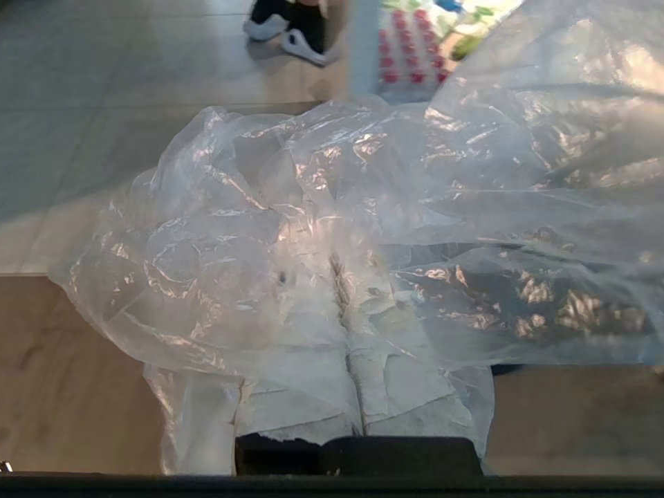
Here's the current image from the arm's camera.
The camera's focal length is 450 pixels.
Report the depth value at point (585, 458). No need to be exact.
Point (585, 458) sits about 74 centimeters away.

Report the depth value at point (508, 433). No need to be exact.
Point (508, 433) sits about 76 centimeters away.

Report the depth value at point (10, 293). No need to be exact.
Point (10, 293) sits about 87 centimeters away.

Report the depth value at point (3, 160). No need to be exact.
Point (3, 160) sits about 113 centimeters away.

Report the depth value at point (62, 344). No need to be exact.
Point (62, 344) sits about 81 centimeters away.

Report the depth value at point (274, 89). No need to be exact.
Point (274, 89) sits about 138 centimeters away.

